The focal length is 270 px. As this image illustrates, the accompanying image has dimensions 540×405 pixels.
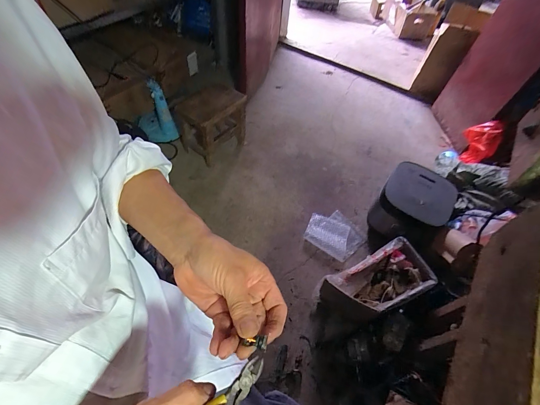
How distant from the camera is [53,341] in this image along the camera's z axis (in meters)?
0.212

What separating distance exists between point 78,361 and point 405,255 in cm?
94.5

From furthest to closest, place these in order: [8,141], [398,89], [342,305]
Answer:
[398,89] → [342,305] → [8,141]

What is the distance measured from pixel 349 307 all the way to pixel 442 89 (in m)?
1.595

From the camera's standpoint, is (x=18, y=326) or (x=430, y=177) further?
(x=430, y=177)

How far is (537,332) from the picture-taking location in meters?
0.266

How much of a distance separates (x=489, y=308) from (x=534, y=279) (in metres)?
0.064

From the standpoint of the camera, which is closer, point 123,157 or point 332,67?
point 123,157

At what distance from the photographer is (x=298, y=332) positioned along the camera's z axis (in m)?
0.938

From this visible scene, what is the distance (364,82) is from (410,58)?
0.677m

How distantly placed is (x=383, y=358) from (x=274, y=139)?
99.1cm

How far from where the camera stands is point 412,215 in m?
1.016

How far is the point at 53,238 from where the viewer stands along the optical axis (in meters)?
0.214

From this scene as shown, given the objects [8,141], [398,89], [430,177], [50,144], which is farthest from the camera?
[398,89]

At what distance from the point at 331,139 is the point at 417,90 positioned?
89.7 cm

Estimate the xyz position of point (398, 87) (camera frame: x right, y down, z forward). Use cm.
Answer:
(90.7, -81.2, 193.4)

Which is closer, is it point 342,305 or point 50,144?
point 50,144

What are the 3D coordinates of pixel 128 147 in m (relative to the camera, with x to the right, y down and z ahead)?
(-0.177, -0.069, 0.342)

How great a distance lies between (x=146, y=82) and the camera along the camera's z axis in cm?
121.4

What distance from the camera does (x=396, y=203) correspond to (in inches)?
40.59

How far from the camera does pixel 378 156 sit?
1473mm

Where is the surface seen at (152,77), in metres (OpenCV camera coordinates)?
(-0.520, -0.553, 1.207)

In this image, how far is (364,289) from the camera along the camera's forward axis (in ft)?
3.018
